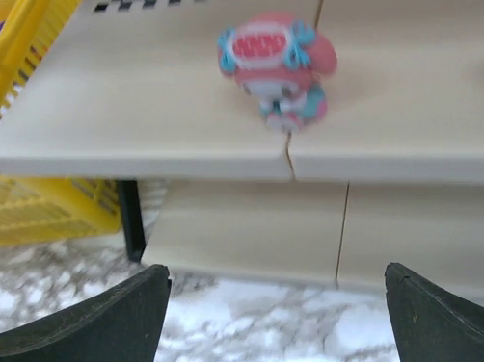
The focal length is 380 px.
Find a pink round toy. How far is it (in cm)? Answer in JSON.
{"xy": [276, 57], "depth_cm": 15.9}
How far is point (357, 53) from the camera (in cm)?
22.4
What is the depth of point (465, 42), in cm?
20.9
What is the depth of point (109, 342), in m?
0.100
